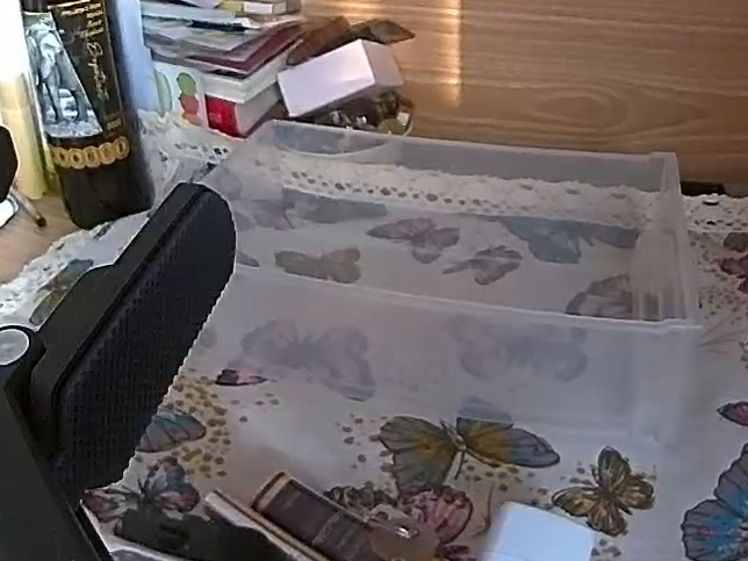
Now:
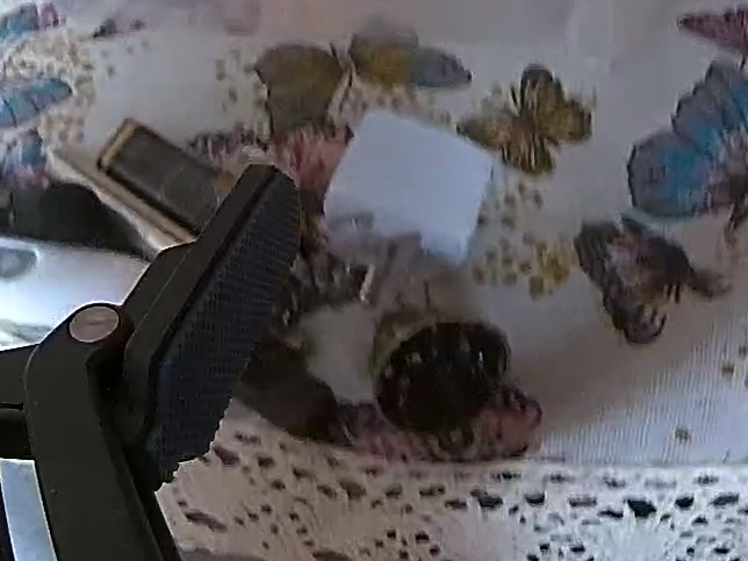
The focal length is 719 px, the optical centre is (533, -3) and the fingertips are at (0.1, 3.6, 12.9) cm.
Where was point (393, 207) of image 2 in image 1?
out of view
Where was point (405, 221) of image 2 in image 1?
out of view
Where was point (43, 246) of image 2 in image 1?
out of view
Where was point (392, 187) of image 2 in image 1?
[529, 558]
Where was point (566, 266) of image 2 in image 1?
out of view
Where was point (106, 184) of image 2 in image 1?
[268, 526]
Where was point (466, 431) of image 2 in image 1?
out of view
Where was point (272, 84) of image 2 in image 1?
[396, 453]
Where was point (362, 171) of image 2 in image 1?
[509, 549]
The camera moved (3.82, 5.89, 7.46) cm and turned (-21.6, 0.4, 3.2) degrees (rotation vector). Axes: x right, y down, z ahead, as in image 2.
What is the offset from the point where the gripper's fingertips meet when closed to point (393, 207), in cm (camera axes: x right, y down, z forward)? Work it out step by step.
In image 1: out of view, so can't triangulate
Depth by eye ≈ 16.0 cm
Right of the camera ≈ -3.3 cm
Down from the camera ≈ 4.9 cm
Offset = (right, down, depth) - fingertips = (-3.3, 4.9, 16.0) - (0.1, 3.6, 12.9) = (-3.4, 1.3, 3.1) cm
Is that point where the fingertips would close? no
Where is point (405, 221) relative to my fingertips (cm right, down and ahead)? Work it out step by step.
In image 1: out of view, so can't triangulate
Depth by eye ≈ 16.0 cm
Right of the camera ≈ -3.0 cm
Down from the camera ≈ 5.2 cm
Offset = (right, down, depth) - fingertips = (-3.0, 5.2, 16.0) - (0.1, 3.6, 12.9) = (-3.1, 1.6, 3.1) cm
Is that point where the fingertips would close? no
